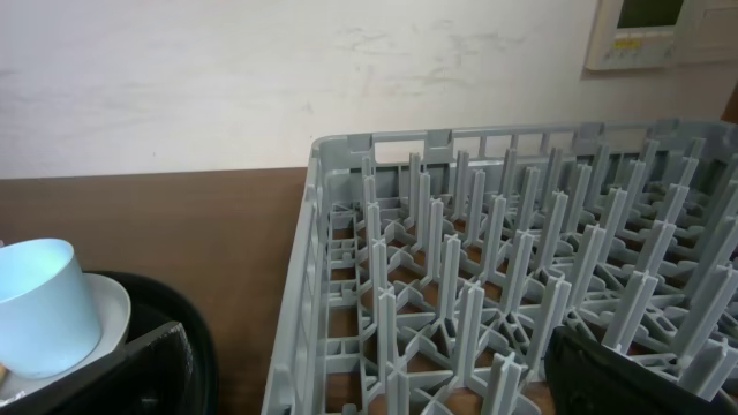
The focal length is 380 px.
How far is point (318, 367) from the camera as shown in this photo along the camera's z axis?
24.3 centimetres

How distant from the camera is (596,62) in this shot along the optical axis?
0.551 m

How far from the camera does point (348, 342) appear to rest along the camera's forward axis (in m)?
0.284

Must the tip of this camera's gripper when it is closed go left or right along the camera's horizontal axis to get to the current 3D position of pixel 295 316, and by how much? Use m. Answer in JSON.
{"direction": "left", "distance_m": 0.037}

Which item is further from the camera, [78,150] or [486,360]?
[78,150]

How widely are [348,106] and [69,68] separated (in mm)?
422

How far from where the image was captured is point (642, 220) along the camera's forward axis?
1.352 ft

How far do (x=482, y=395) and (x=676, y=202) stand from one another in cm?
24.7

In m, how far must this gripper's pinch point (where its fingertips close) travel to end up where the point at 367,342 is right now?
0.203

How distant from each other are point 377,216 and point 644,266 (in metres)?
0.217

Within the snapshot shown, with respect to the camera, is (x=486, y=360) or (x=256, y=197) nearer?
(x=486, y=360)

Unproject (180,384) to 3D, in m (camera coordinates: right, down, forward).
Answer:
(-0.045, 0.044, 0.091)

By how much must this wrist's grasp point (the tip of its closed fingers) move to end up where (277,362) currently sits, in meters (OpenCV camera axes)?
(-0.040, 0.037, 0.077)

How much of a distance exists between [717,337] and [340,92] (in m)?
0.502

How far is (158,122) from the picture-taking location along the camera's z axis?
0.597 meters

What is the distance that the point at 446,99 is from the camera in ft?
1.905

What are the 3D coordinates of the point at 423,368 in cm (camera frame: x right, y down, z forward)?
(4.2, 11.8, 27.2)

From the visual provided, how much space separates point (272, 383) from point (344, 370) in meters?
0.117

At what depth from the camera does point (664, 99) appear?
1.913 ft

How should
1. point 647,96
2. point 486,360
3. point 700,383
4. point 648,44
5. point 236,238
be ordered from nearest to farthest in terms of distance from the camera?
point 700,383 → point 486,360 → point 236,238 → point 648,44 → point 647,96

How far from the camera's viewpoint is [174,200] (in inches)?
21.65

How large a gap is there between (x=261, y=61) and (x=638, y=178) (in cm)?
50.1

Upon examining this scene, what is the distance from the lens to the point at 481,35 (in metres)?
0.535

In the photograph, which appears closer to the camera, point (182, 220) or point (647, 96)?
point (182, 220)

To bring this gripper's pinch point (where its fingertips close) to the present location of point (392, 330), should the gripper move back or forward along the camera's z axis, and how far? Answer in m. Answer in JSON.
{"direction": "forward", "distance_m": 0.142}

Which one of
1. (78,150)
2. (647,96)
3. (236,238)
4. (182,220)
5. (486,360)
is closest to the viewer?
(486,360)

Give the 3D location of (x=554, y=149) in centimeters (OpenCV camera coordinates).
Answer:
(21.3, -6.4, 42.2)
